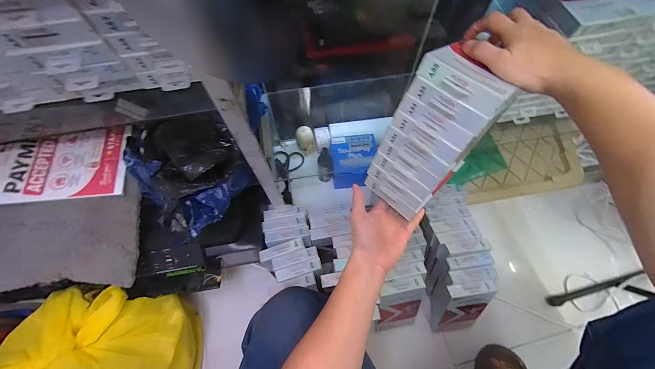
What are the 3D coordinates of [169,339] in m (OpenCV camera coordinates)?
(-0.339, 0.332, 0.594)

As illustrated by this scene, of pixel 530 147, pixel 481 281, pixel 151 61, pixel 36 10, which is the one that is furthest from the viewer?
pixel 530 147

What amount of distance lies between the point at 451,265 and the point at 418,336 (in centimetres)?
24.0

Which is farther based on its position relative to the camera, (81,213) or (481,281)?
(481,281)

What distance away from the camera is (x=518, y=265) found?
0.81 metres

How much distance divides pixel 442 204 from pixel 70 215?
77.1 centimetres

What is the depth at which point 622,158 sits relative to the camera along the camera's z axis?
0.24 metres

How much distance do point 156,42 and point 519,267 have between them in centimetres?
99.9

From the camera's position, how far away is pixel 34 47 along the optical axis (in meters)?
0.31

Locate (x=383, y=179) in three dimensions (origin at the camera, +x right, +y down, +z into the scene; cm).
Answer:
(9.2, -0.7, 45.4)

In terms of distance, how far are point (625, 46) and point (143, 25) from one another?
75.3 centimetres

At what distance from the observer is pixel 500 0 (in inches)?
22.15

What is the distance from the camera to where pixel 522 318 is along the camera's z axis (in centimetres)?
77.7

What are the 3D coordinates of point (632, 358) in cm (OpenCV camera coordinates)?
(35.6, 20.3, 32.3)

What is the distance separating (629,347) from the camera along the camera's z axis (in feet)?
1.08

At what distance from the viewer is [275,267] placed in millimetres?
611

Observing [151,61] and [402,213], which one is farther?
[402,213]

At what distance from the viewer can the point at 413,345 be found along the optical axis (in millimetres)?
713

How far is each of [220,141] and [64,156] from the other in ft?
1.10

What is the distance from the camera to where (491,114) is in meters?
0.30

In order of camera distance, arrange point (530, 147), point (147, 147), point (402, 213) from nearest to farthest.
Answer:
point (402, 213) < point (147, 147) < point (530, 147)

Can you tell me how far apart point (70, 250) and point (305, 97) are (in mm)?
611

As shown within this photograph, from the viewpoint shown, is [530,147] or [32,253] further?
[530,147]
